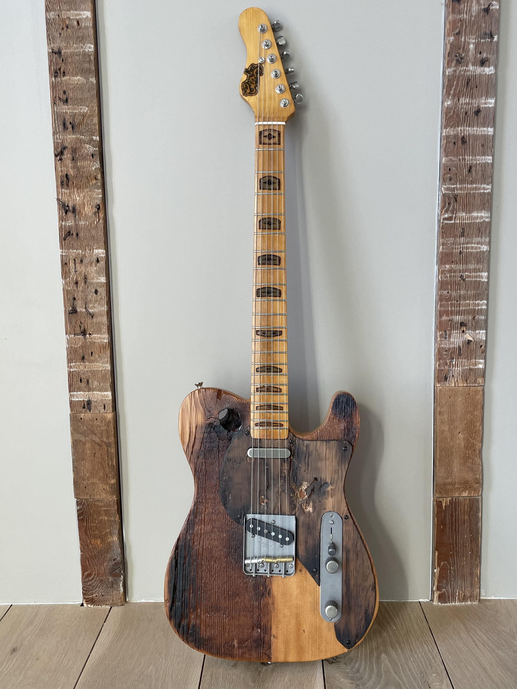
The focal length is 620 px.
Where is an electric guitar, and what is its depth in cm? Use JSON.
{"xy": [266, 470], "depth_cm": 91.9}
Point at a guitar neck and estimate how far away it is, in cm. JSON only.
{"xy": [270, 290], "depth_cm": 91.9}
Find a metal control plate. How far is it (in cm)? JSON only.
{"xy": [325, 577], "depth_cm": 91.4}
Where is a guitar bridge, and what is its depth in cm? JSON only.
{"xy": [269, 545], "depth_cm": 91.6}
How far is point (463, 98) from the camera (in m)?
0.942
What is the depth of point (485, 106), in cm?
94.4
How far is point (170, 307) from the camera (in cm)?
100.0
